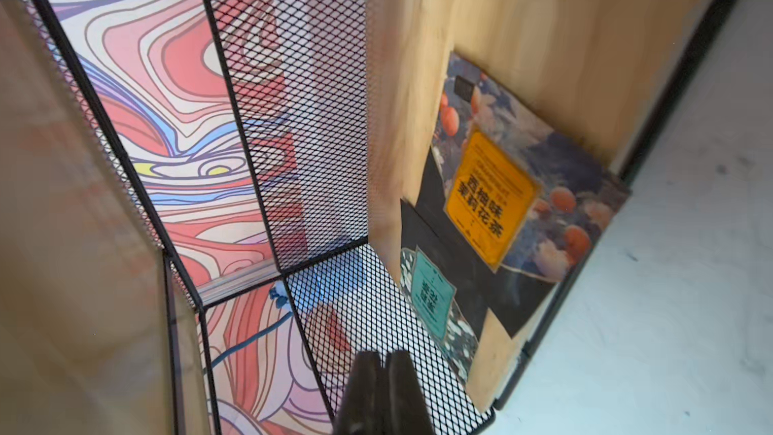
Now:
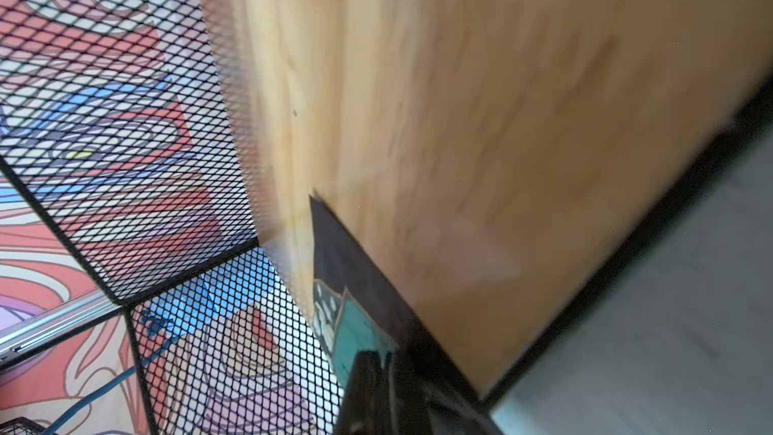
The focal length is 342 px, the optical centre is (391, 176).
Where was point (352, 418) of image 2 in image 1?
on the gripper
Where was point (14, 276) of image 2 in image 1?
hidden
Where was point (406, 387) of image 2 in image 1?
on the gripper
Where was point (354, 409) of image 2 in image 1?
on the gripper
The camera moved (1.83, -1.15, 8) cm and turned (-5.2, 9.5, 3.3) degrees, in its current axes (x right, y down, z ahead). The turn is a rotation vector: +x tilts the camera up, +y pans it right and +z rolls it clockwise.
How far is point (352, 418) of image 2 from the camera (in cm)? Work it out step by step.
Match in image 1: it moves with the camera, so can't triangulate
Depth ≈ 6.8 cm
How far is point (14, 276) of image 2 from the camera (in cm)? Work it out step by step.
Match in image 1: hidden, so can't triangulate
Depth ≈ 48.2 cm
